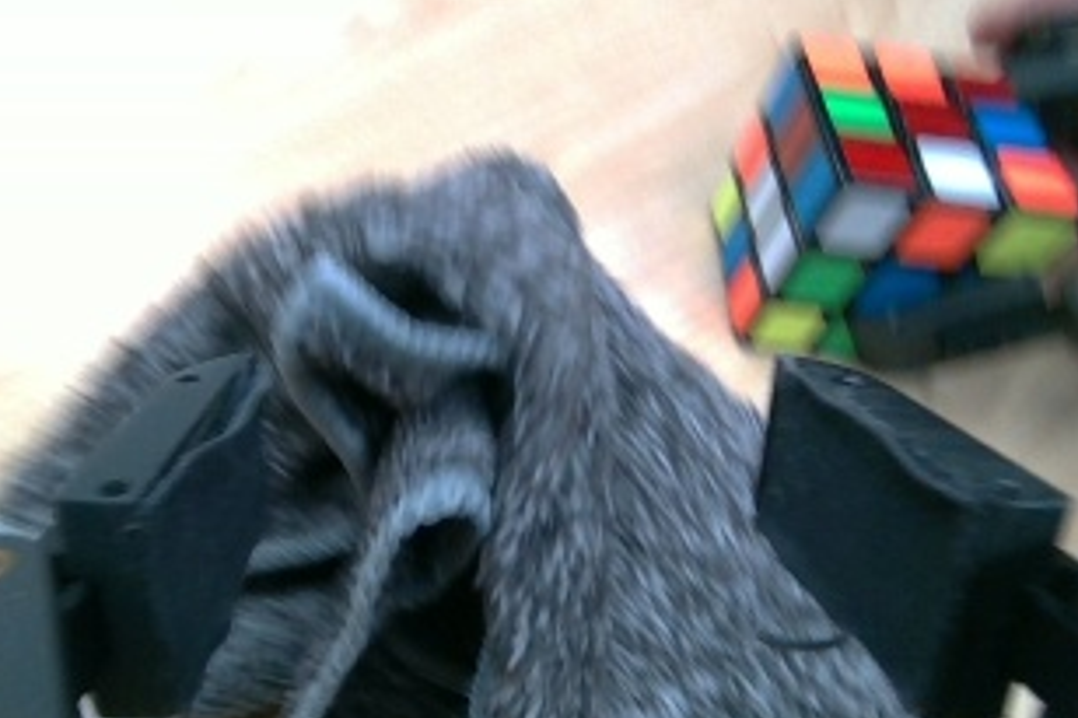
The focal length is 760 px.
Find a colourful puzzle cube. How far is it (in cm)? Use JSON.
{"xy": [897, 190], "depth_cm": 16.5}
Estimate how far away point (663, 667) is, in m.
0.147
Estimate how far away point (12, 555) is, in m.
0.066
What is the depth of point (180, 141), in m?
0.227
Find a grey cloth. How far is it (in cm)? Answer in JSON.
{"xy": [533, 639], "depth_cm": 10.3}
